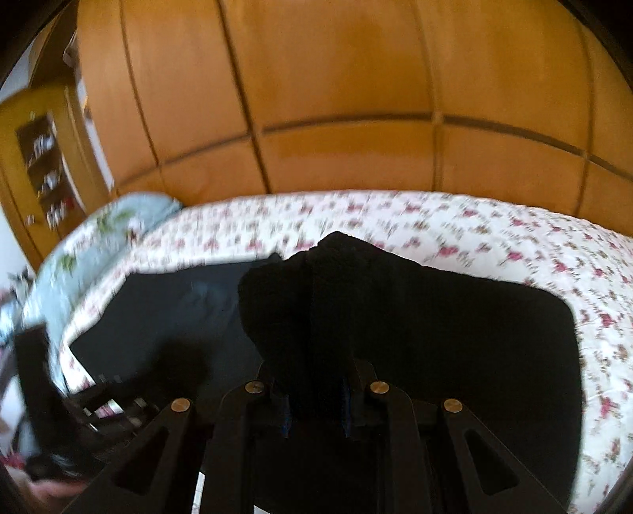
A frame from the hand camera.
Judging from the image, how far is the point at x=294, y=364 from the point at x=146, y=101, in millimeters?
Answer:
approximately 826 mm
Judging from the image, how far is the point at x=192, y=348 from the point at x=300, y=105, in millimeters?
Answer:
approximately 471 mm
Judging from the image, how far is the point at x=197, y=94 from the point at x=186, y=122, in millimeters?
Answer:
approximately 89 mm
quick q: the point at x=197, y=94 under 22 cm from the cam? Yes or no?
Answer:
no
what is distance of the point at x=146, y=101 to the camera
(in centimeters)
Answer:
approximately 45 cm
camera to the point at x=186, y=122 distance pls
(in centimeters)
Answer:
approximately 49 cm
